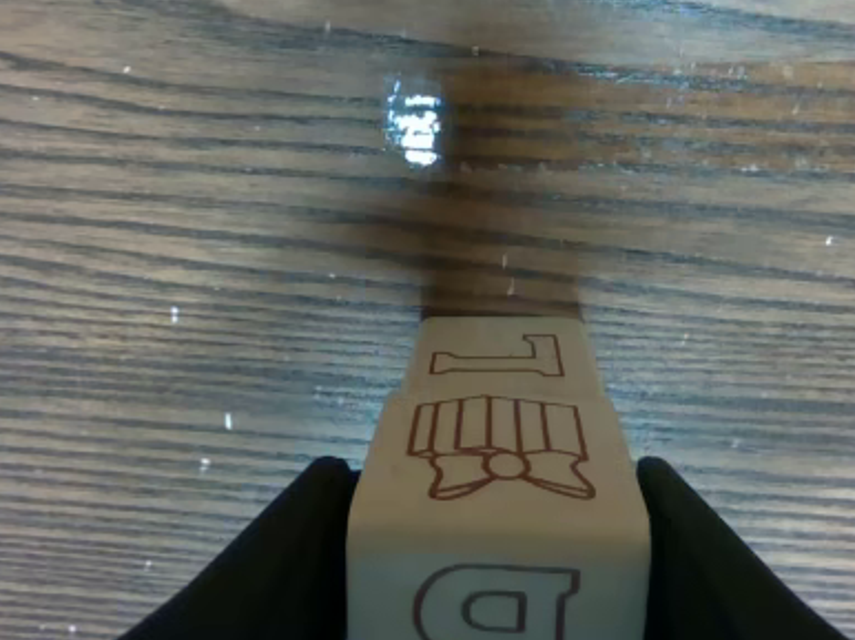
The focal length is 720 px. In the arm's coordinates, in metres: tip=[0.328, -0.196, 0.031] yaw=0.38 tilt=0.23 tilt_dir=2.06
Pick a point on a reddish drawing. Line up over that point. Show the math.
Reddish drawing: pixel (488, 439)
Spot straight below the gripper: (466, 499)
Offset right in the picture ≈ 0.002 m
Offset up in the picture ≈ 0.011 m
Picture right, in the arm's axes = (cos(yaw), sin(yaw)) = (cos(0.38), sin(0.38)) = (0.929, 0.371)
Picture up, in the arm's axes = (-sin(yaw), cos(yaw)) = (-0.371, 0.929)
Move = offset right * picture right + offset up * picture up = 0.002 * (0.929, 0.371) + 0.011 * (-0.371, 0.929) = (-0.002, 0.011) m
Goal = tip + move = (0.328, -0.196) + (-0.002, 0.011) = (0.326, -0.185) m
Distance to move = sqrt((-0.002)^2 + 0.011^2) = 0.011 m
Lined up before moving (within 0.02 m)? 0.011 < 0.02, so yes
